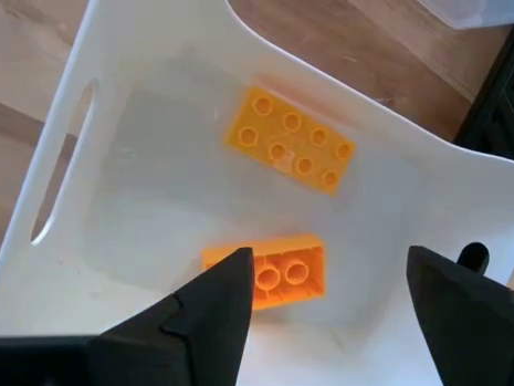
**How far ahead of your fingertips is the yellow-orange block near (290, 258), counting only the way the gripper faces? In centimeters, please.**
I'd say 7.4 cm.

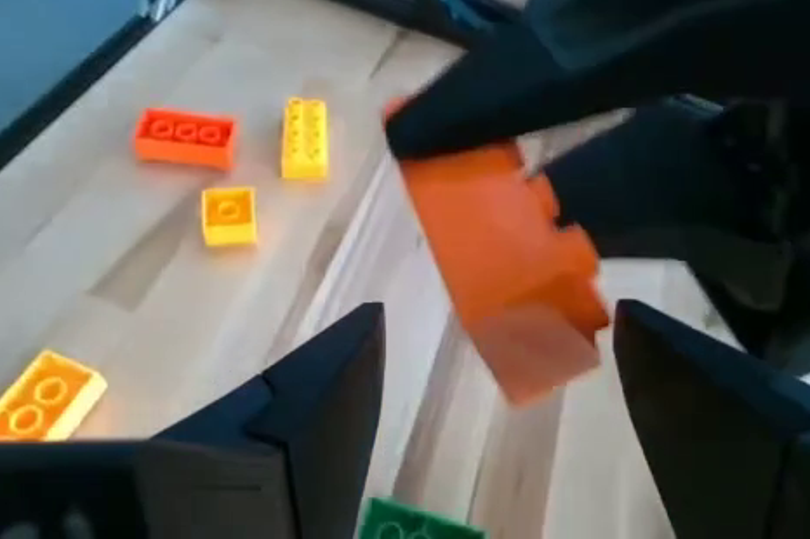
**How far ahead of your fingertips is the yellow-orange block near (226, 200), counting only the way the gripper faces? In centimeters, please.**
I'd say 25.7 cm.

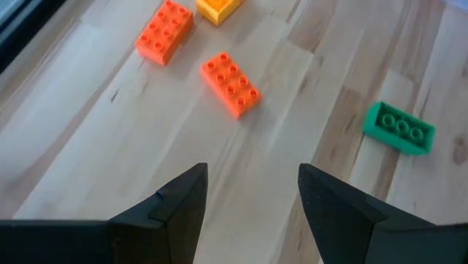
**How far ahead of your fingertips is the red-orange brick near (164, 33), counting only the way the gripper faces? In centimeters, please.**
I'd say 16.5 cm.

